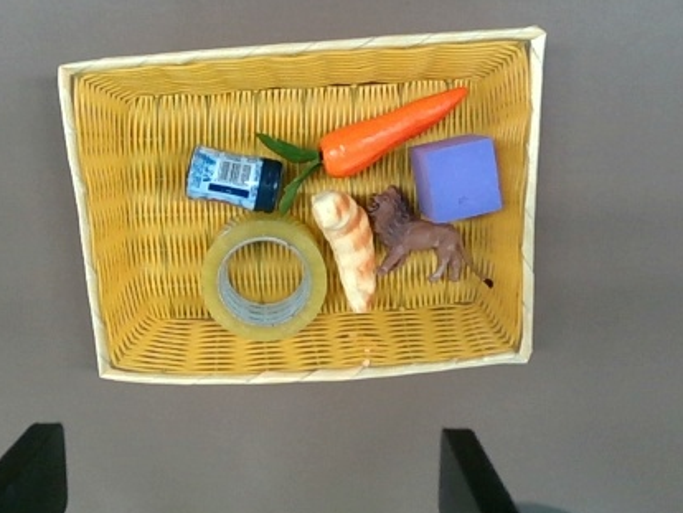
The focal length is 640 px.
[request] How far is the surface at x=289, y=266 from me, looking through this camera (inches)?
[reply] 24.0 in.
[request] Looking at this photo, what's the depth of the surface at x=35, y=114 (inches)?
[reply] 21.7 in.
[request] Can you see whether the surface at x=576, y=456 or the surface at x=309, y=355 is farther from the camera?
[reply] The surface at x=576, y=456.
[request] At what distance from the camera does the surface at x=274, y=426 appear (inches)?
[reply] 25.8 in.
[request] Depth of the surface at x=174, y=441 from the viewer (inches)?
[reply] 25.7 in.
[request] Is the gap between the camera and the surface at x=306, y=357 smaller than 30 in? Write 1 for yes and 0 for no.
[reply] 1
